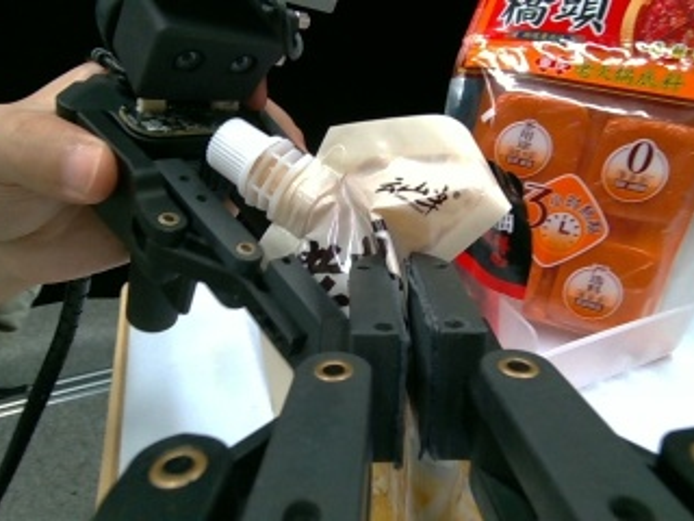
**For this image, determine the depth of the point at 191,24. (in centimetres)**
about 13.2cm

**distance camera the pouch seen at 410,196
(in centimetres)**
about 10.9cm

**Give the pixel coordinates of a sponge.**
sponge not found

